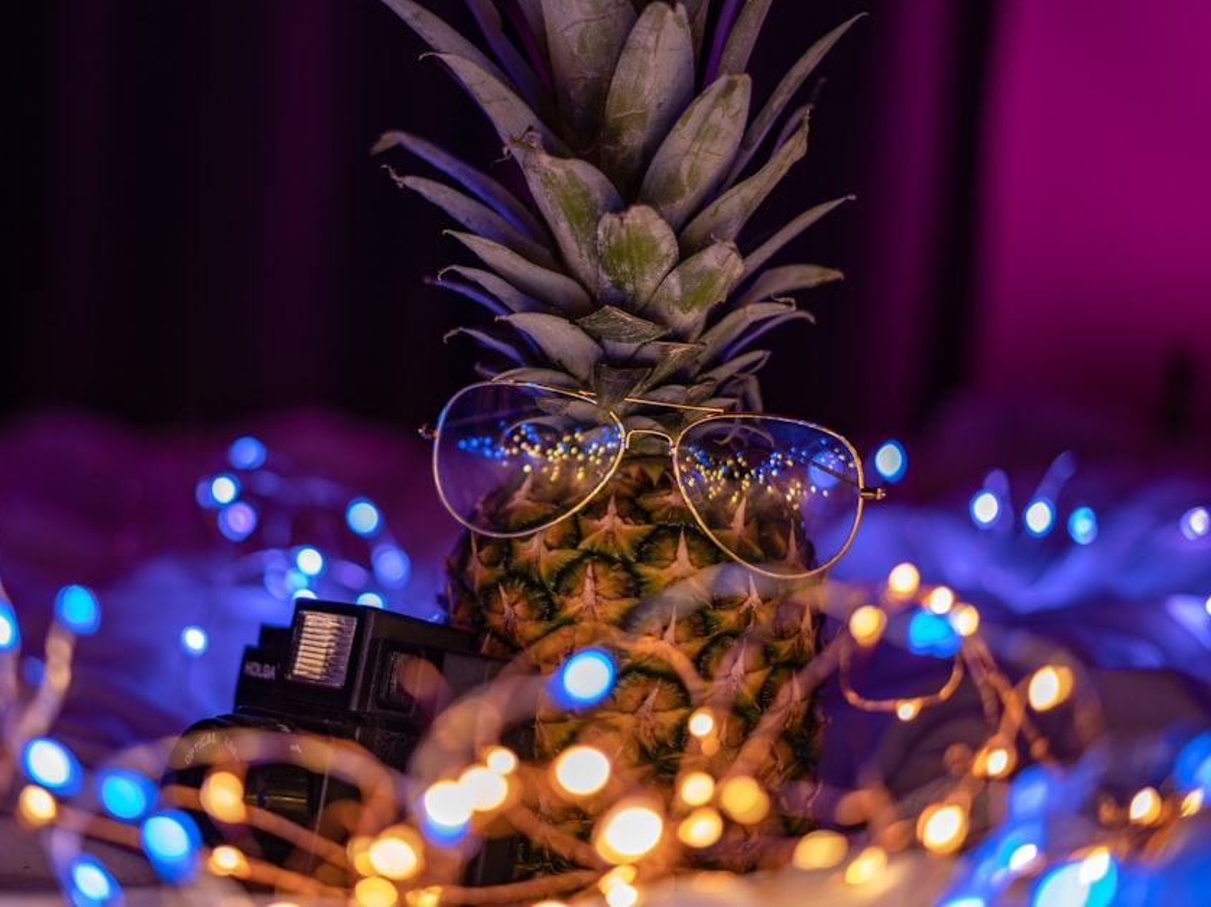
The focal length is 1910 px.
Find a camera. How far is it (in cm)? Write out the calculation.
Location: (340, 706)
Edges: (190, 810), (473, 640)
Size in pixels = √((473 - 190)² + (810 - 640)²) = 330 px
True size ≈ 9.6 cm
Depth = focal length × true size / size in pixels = 1910 × 9.6 / 330 = 55.6 cm
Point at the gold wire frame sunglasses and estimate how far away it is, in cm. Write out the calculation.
Location: (710, 458)
Edges: (424, 432), (883, 497)
Size in pixels = √((883 - 424)² + (497 - 432)²) = 464 px
True size ≈ 14.6 cm
Depth = focal length × true size / size in pixels = 1910 × 14.6 / 464 = 60.1 cm
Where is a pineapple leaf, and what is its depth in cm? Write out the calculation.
Location: (646, 93)
Edges: (620, 191), (674, 7)
Size in pixels = √((674 - 620)² + (191 - 7)²) = 192 px
True size ≈ 5.8 cm
Depth = focal length × true size / size in pixels = 1910 × 5.8 / 192 = 57.7 cm
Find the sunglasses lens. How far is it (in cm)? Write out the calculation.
Location: (772, 490)
Edges: (679, 444), (853, 532)
Size in pixels = √((853 - 679)² + (532 - 444)²) = 195 px
True size ≈ 6.1 cm
Depth = focal length × true size / size in pixels = 1910 × 6.1 / 195 = 59.7 cm
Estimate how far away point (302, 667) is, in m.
0.57
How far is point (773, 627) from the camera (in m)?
0.58
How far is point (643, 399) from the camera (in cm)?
59.1
